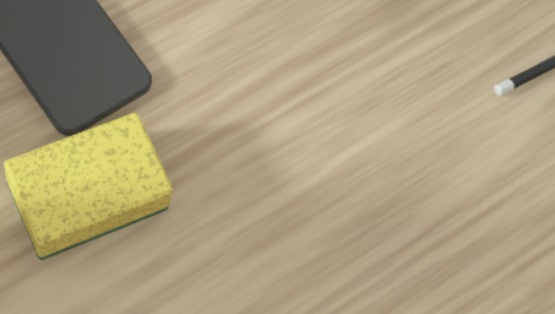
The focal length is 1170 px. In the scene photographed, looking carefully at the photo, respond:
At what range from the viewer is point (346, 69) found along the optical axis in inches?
31.76

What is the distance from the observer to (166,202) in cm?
73.2

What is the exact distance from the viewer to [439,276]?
0.76 meters

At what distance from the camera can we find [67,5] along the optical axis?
0.78 m

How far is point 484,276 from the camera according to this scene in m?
0.77

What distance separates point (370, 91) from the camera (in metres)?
0.80

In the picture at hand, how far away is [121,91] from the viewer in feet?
2.51

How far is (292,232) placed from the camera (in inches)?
29.83
